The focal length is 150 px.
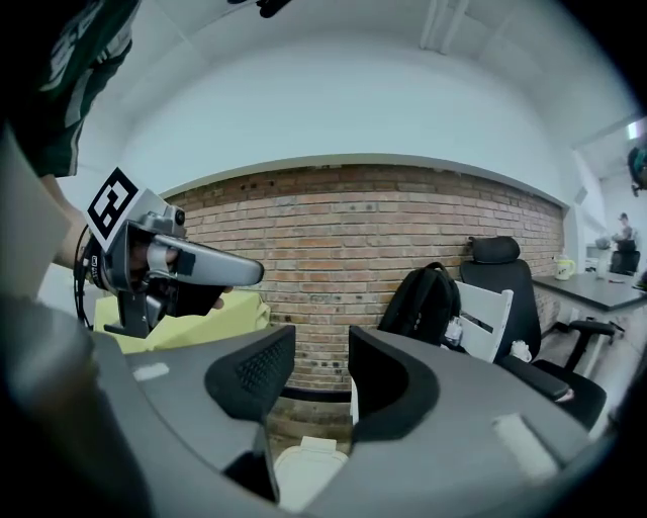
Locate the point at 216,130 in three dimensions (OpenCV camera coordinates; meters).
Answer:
(-0.687, -0.786, 0.698)

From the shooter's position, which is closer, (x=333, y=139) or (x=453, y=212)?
(x=333, y=139)

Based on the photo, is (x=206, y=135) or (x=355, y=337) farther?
(x=206, y=135)

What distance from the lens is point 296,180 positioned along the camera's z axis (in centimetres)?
78.7

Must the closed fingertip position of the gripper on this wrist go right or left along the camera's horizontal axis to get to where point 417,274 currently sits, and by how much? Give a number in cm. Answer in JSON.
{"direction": "right", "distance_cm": 40.4}

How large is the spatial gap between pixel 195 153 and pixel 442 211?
1.555 m

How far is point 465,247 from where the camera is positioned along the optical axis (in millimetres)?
696

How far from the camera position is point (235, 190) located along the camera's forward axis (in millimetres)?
825

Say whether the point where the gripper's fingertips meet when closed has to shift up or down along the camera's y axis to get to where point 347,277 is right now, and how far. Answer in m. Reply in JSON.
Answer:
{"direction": "down", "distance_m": 0.074}

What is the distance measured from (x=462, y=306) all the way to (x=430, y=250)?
14.15 inches

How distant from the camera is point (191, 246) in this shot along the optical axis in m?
0.101

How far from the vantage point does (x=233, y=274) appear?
0.123 m

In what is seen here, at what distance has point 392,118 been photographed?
1.969 feet

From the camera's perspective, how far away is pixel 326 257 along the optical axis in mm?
774

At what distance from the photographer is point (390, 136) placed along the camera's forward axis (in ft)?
1.982

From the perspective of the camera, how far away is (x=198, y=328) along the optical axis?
0.384m

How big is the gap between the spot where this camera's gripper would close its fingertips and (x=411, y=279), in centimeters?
63.1

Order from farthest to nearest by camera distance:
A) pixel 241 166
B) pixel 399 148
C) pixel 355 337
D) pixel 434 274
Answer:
pixel 241 166
pixel 399 148
pixel 434 274
pixel 355 337

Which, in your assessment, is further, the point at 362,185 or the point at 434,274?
the point at 362,185

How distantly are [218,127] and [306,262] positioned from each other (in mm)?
1034

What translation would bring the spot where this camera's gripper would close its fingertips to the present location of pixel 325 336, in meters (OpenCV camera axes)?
(0.012, 0.406, 0.668)

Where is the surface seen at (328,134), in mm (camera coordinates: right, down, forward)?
(19, -575, 633)

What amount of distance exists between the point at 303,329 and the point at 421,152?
1099mm

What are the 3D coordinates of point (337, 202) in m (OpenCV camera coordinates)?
(0.068, -0.258, 0.768)

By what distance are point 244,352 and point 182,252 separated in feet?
0.308

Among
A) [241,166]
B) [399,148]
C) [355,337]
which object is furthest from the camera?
[241,166]

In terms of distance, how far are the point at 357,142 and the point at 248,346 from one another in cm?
81.7
